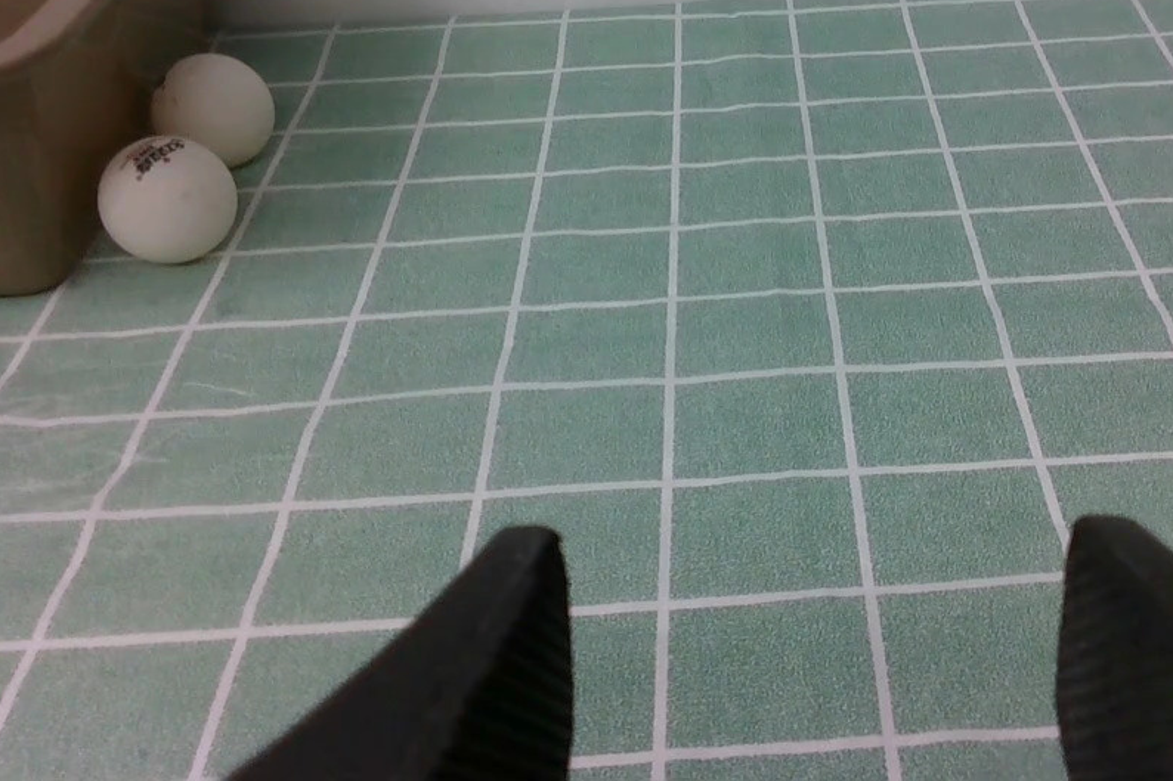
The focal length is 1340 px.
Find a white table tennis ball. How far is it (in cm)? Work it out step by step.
Position in the image: (166, 188)
Edge pixels: (167, 136), (167, 263)
Span in the image = 263 - 136 = 127 px
Physical span: about 3.9 cm
Depth = focal length * physical span / span in the image = 1340 * 3.9 / 127 = 41.1 cm
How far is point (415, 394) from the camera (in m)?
0.37
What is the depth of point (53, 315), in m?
0.41
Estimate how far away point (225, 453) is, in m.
0.36
